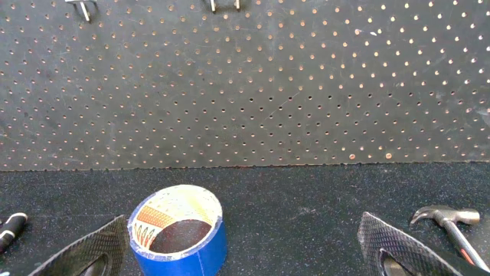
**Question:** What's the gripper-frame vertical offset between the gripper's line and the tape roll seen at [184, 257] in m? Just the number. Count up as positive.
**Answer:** -0.109

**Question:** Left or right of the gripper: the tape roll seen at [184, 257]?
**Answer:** left

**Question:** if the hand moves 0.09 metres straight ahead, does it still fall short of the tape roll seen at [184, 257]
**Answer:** no

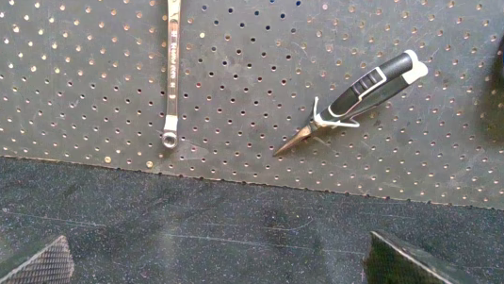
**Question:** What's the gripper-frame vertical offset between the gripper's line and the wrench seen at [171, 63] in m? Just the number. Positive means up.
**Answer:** 0.003

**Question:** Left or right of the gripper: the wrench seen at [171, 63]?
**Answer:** left

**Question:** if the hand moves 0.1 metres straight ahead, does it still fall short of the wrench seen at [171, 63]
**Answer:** yes

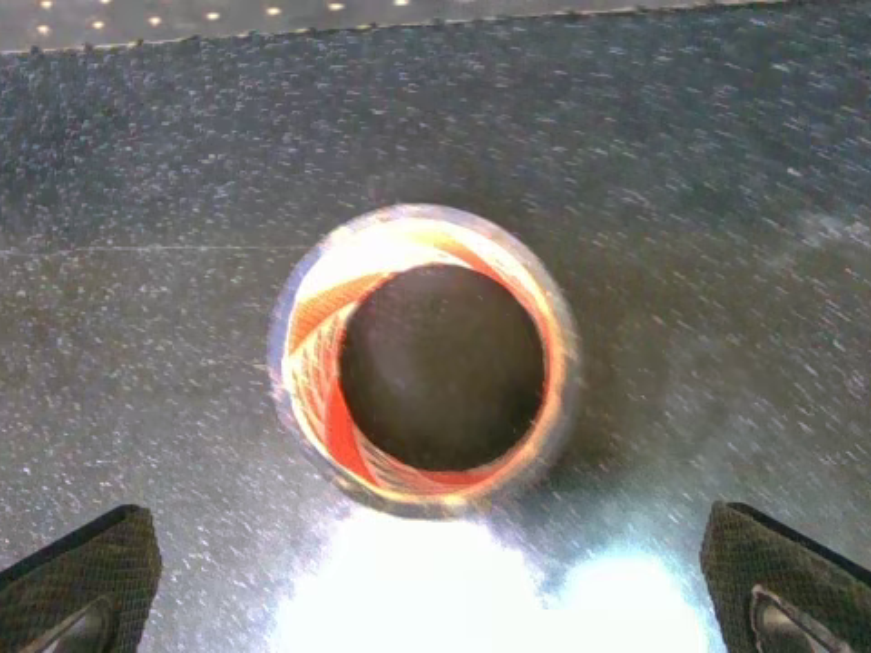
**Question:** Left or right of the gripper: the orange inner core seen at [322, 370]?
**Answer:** left

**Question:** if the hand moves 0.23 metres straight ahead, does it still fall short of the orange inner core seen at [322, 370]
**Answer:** no

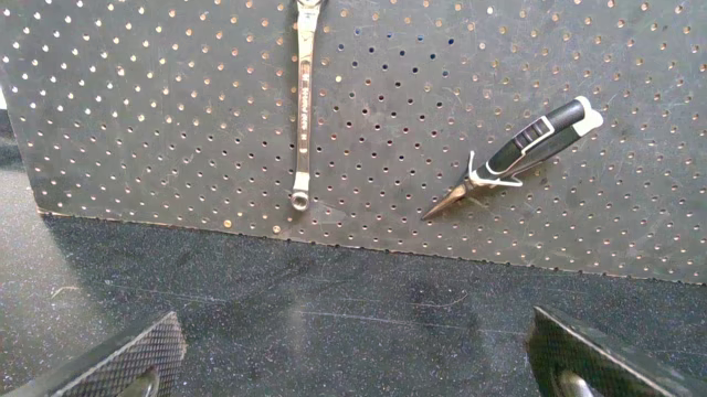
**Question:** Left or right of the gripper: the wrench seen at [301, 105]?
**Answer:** left

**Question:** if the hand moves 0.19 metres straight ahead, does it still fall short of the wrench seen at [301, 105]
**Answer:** yes

